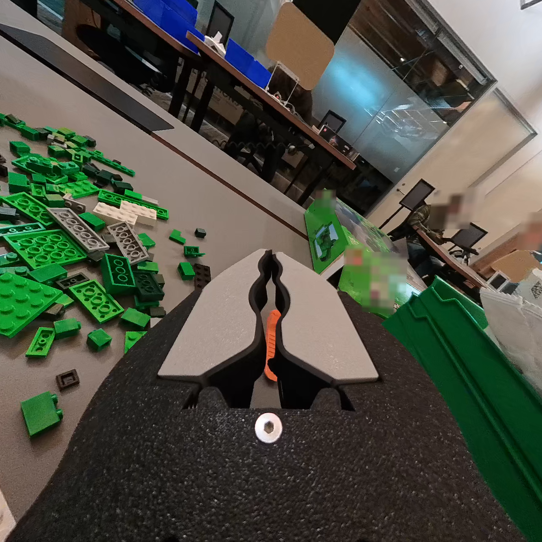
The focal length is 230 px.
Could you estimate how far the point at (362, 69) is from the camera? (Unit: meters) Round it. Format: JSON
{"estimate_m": 2.92}
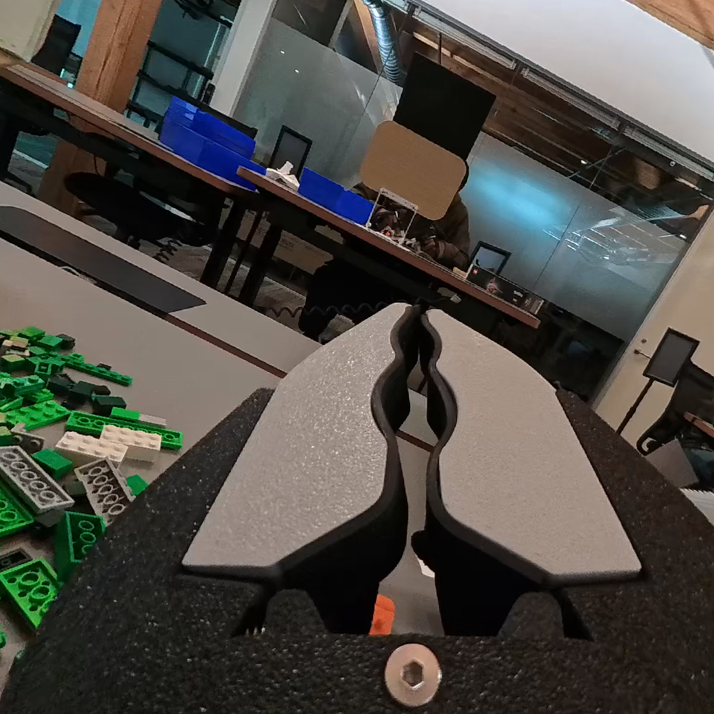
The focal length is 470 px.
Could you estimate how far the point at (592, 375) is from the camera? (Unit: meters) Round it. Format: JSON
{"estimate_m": 3.87}
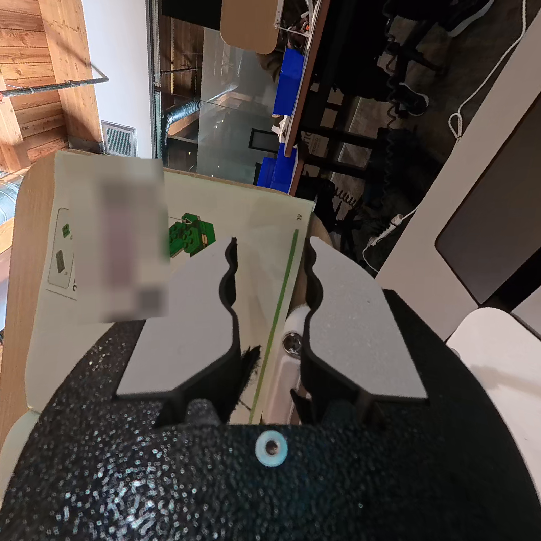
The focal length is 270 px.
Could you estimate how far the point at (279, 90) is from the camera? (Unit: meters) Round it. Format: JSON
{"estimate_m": 1.34}
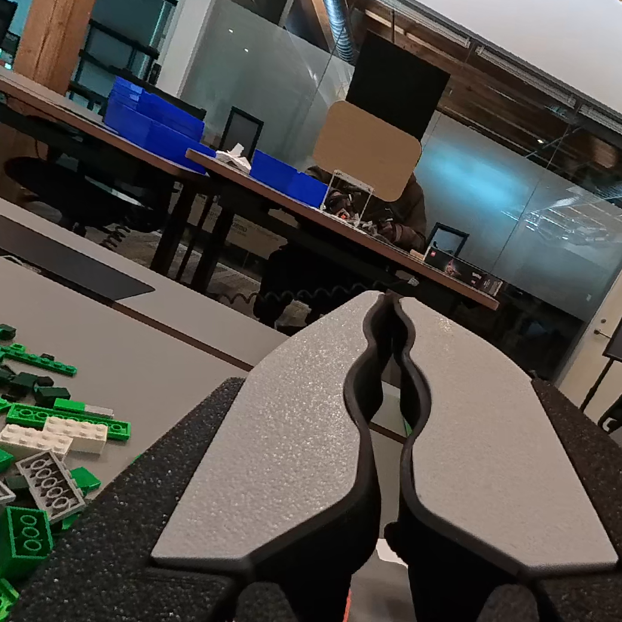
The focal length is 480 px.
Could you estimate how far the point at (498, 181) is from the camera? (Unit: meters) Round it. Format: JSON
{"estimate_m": 3.70}
